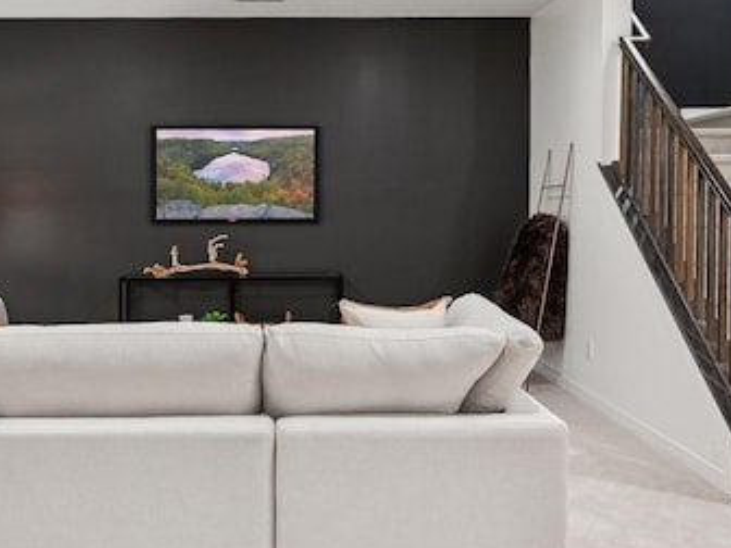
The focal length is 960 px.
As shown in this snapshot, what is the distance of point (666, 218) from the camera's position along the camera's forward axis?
5.02 m

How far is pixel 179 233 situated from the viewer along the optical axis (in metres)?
7.09

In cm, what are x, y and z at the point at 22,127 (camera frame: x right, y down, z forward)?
(-255, -109, 689)

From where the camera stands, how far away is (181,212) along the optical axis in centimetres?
707

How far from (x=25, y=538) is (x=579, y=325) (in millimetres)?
4285

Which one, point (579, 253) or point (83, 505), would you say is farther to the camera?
point (579, 253)

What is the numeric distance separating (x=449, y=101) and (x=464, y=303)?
13.4ft

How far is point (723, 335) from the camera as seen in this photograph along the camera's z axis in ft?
14.4

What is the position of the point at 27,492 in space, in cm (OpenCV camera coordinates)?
(-91, 59, 255)

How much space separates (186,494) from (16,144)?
5002mm

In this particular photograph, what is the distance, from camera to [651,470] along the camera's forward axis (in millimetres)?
4534

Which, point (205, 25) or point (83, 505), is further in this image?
point (205, 25)

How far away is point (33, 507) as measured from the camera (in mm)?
2557

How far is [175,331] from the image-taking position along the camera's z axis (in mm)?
2671

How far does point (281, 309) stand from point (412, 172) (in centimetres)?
142

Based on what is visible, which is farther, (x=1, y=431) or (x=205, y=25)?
(x=205, y=25)

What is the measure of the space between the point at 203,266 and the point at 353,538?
175 inches

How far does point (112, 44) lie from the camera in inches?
273

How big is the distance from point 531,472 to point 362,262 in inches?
181

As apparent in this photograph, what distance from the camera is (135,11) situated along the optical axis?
6715 mm

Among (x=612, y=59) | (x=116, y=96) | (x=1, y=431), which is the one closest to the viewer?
(x=1, y=431)

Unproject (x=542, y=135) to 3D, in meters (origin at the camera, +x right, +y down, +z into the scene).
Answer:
(1.26, -1.00, 7.09)

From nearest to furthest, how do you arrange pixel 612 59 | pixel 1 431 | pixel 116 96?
pixel 1 431 < pixel 612 59 < pixel 116 96
